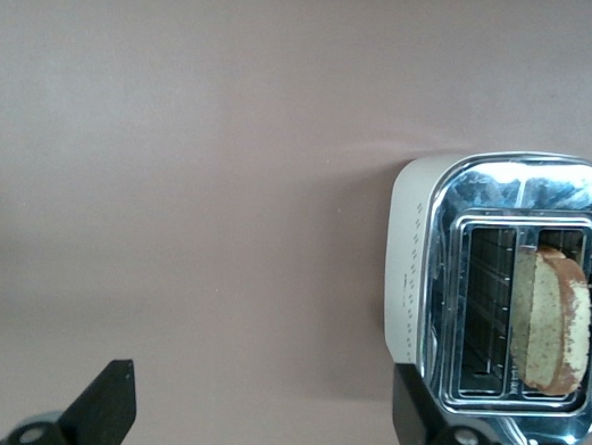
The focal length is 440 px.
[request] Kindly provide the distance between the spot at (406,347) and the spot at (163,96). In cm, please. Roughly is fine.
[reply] About 38 centimeters.
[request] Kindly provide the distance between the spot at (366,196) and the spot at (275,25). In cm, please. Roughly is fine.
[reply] About 22 centimeters.
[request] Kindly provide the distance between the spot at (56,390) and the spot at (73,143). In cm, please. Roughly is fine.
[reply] About 31 centimeters.
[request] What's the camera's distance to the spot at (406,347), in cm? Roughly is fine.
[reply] About 40 centimeters.
